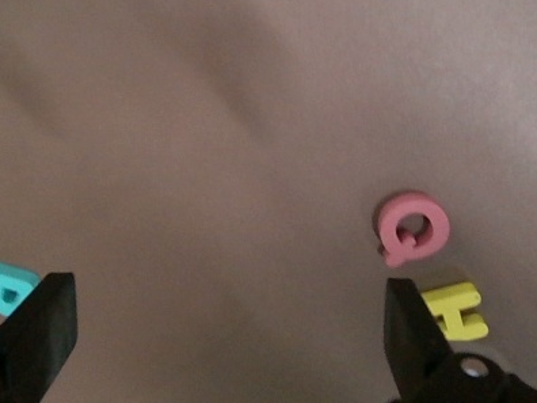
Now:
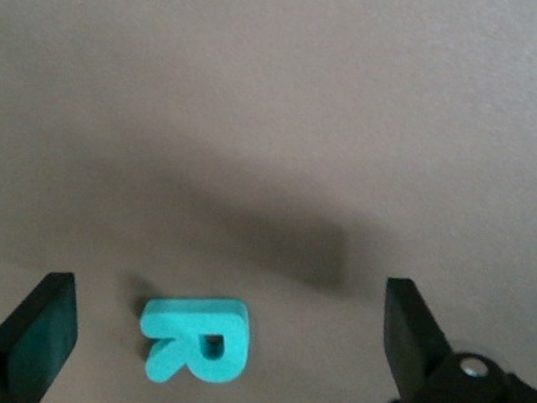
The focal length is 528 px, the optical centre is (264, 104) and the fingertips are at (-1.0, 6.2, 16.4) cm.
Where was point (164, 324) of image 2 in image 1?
out of view
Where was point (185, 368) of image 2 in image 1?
out of view
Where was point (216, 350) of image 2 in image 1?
[11, 297]
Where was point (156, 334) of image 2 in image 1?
out of view
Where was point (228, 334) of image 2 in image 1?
[21, 291]
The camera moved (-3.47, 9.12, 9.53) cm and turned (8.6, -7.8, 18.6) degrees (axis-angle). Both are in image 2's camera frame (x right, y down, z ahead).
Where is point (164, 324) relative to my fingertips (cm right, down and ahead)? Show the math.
Same point in image 1: out of view, so can't triangulate
Depth by eye ≈ 16.3 cm
Right of the camera = (x − centre x) × depth / focal length = (164 − 264) × 16.3 / 528 = -3.1 cm
Down from the camera = (y − centre y) × depth / focal length = (324 − 104) × 16.3 / 528 = 6.8 cm
From the fingertips = (right, down, depth) − fingertips = (-3.1, 6.8, 16.3) − (-1.0, 6.2, 16.4) = (-2.1, 0.6, -0.1) cm
Would closing now pinch that exact spot? maybe
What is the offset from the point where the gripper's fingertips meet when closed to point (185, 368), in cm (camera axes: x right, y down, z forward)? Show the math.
Same point in image 1: out of view, so can't triangulate
Depth by eye ≈ 17.6 cm
Right of the camera = (x − centre x) × depth / focal length = (185 − 264) × 17.6 / 528 = -2.6 cm
Down from the camera = (y − centre y) × depth / focal length = (368 − 104) × 17.6 / 528 = 8.8 cm
From the fingertips = (right, down, depth) − fingertips = (-2.6, 8.8, 17.6) − (-1.0, 6.2, 16.4) = (-1.6, 2.6, 1.2) cm
Would closing now pinch that exact spot? no
